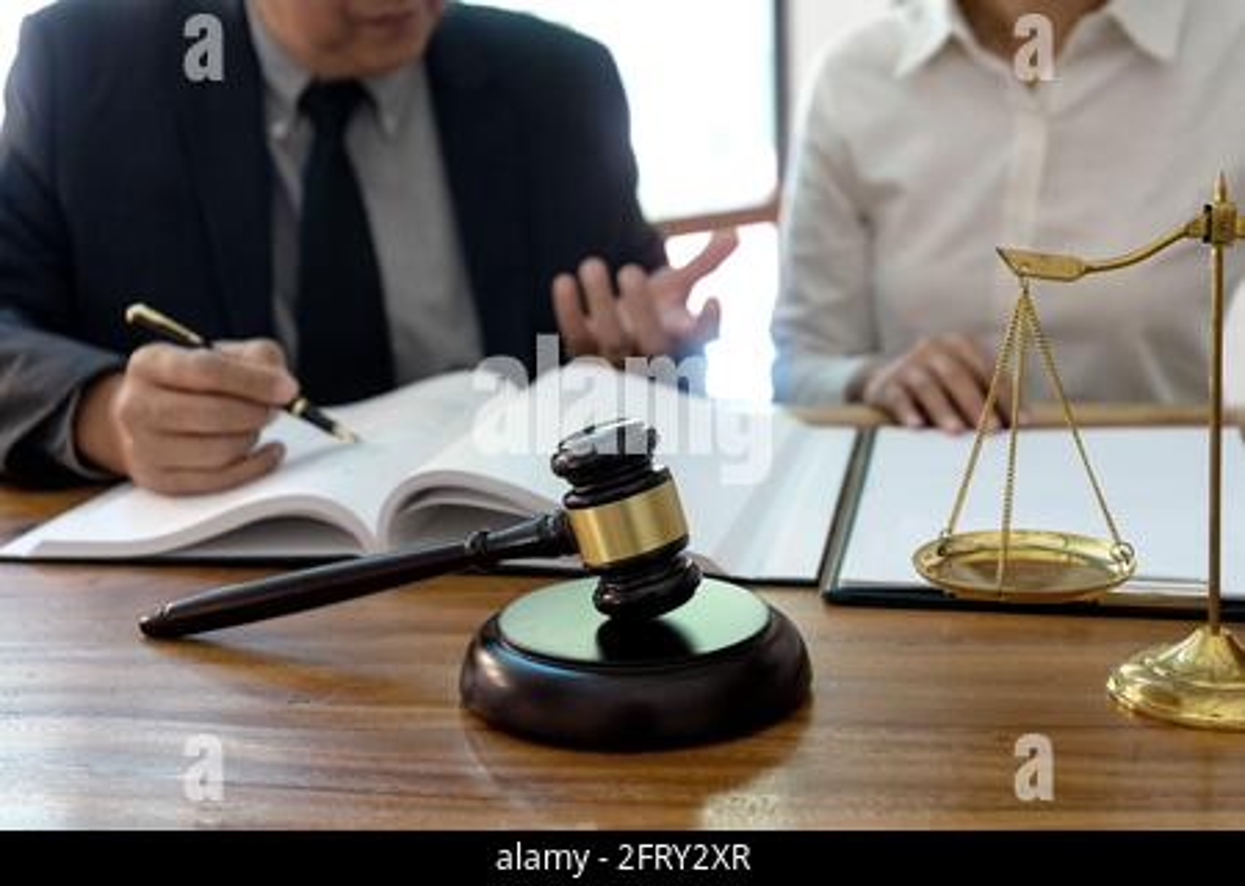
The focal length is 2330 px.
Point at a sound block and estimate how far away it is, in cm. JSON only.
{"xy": [634, 671], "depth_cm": 72.7}
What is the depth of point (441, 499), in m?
0.891
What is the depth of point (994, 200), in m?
1.373
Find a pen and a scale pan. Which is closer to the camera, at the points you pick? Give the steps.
Pen: at (203, 341), depth ≈ 101.1 cm
Scale pan: at (1025, 566), depth ≈ 76.6 cm
Depths: 76.6 < 101.1
Answer: scale pan
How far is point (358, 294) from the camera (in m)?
1.254
